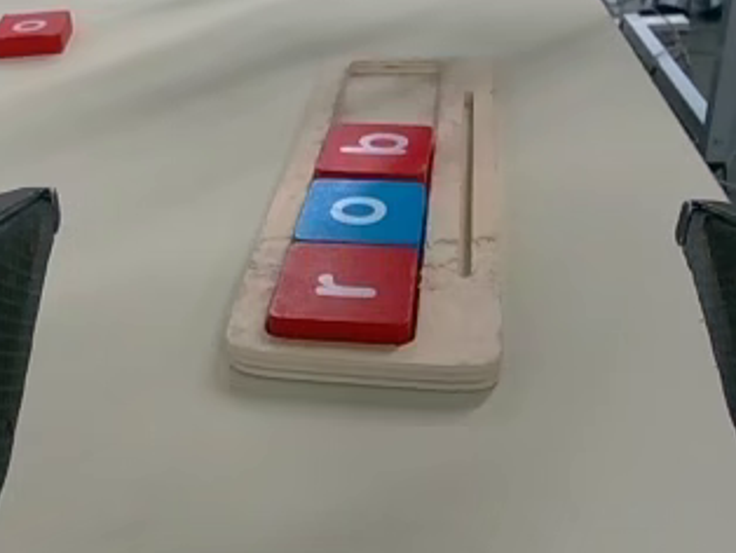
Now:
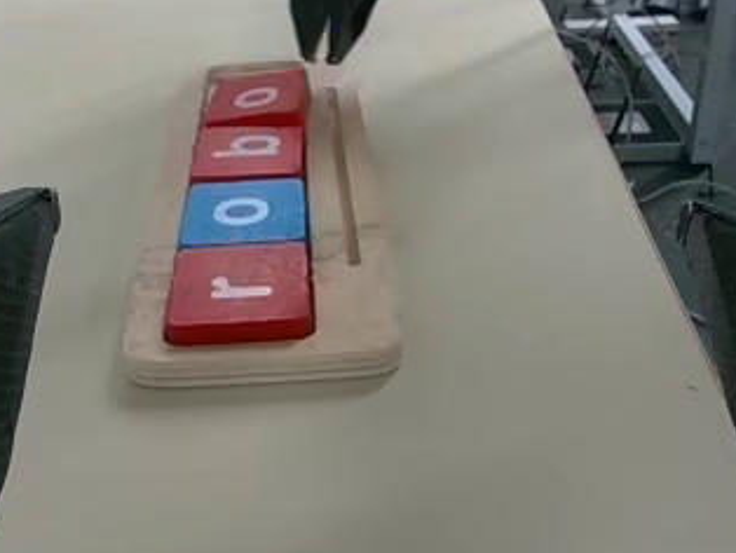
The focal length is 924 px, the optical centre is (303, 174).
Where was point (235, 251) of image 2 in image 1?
[346, 250]
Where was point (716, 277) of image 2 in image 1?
on the gripper
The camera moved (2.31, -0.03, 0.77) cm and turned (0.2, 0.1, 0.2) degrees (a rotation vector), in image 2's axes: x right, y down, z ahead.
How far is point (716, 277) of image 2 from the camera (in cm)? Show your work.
Same point in image 1: it moves with the camera, so can't triangulate
Estimated depth ~ 9.5 cm
